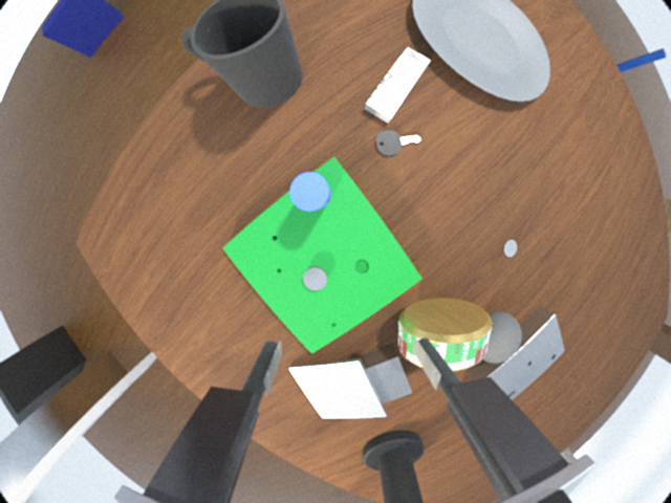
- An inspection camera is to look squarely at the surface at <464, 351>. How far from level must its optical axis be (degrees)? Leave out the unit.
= 89
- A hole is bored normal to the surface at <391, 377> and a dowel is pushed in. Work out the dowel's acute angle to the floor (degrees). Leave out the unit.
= 90
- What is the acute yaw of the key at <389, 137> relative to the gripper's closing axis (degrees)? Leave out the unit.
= 12
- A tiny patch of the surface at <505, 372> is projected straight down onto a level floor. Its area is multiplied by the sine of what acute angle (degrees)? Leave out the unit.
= 90
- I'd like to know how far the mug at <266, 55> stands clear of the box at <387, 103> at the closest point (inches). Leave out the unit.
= 3
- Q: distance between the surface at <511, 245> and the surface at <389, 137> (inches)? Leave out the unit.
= 7
